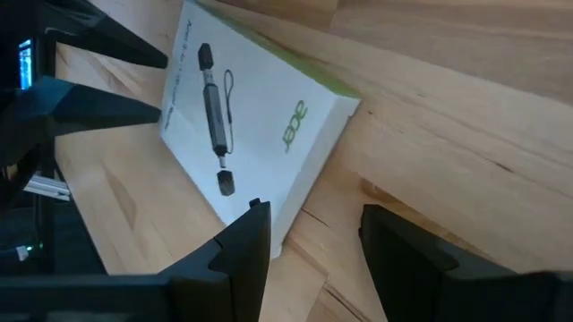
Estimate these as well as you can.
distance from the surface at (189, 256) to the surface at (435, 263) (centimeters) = 5
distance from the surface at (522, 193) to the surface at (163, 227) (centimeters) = 22
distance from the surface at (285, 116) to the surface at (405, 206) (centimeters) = 5
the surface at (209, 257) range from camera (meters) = 0.06
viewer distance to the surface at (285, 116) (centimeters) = 11
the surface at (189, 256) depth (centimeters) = 7
